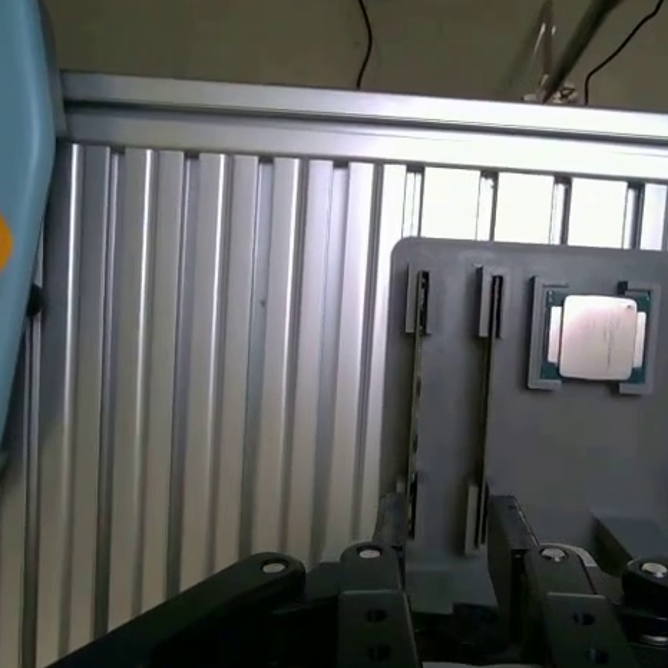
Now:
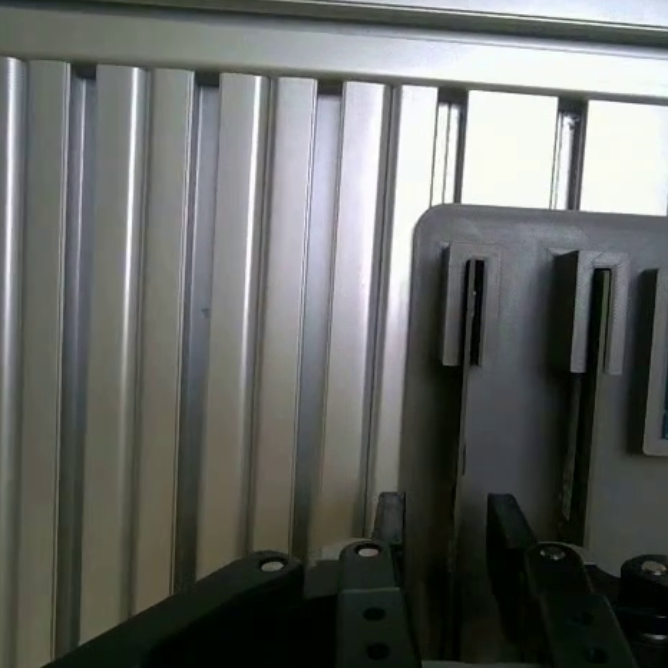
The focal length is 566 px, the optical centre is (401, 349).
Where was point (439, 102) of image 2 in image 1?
[407, 173]
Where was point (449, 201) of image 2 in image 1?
[413, 235]
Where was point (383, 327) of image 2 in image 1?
[372, 318]
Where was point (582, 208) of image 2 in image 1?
[494, 238]
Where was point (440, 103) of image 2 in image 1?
[408, 174]
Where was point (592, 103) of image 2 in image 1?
[501, 174]
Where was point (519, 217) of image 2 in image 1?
[454, 245]
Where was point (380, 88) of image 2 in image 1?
[371, 166]
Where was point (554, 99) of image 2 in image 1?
[477, 172]
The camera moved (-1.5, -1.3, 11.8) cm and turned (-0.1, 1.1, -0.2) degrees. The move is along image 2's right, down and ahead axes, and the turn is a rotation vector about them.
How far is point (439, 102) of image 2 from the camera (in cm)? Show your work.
Match in image 1: (407, 173)
Lens distortion: small
Corrected for the turn = (407, 173) rotated by (0.1, -1.1, 0.2) degrees = (397, 172)
Shift in y = 172 - 102 = 70 px
Pixels from centre = 172 - 349 = -177 px
Depth = (focal length * move down - pixels from centre * move ahead) / shift = (566 * (-1.3) - (-177) * 11.8) / 70 = (-735.8 - (-2088.6)) / 70 = 1352.8 / 70 = 19.3 cm
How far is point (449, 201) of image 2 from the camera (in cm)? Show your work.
Match in image 1: (413, 235)
Lens distortion: small
Corrected for the turn = (413, 235) rotated by (0.1, -1.1, 0.2) degrees = (403, 234)
Shift in x = 403 - 449 = -46 px
Pixels from centre = 403 - 401 = 2 px
Depth = (focal length * move right - pixels from centre * move ahead) / shift = (566 * (-1.5) - 2 * 11.8) / (-46) = (-849 - 23.6) / (-46) = -872.6 / (-46) = 19.0 cm
